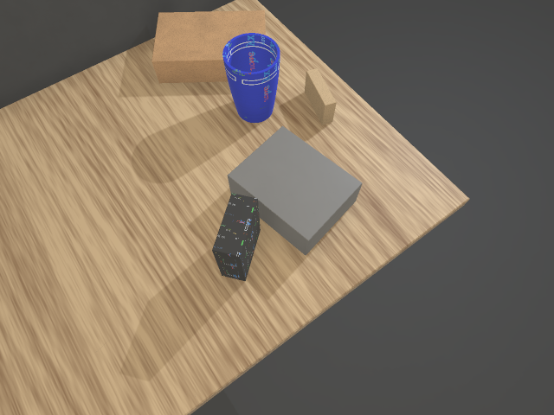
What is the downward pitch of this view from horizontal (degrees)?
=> 63°.
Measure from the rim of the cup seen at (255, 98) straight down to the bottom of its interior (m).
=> 0.137 m.
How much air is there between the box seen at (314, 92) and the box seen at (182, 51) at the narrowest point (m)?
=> 0.084 m.
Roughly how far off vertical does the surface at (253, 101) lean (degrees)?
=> 6°.
